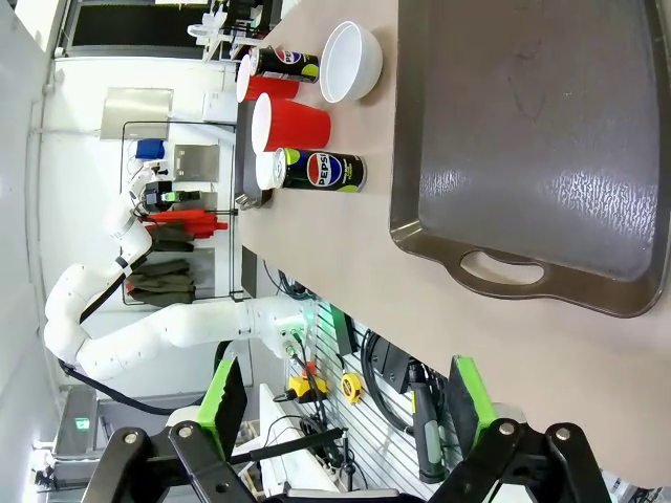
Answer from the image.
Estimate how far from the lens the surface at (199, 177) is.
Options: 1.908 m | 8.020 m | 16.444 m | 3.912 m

3.912 m

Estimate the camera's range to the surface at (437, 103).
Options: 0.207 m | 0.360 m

0.360 m

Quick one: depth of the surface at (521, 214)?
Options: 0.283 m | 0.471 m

0.283 m

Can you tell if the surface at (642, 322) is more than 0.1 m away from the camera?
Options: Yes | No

Yes

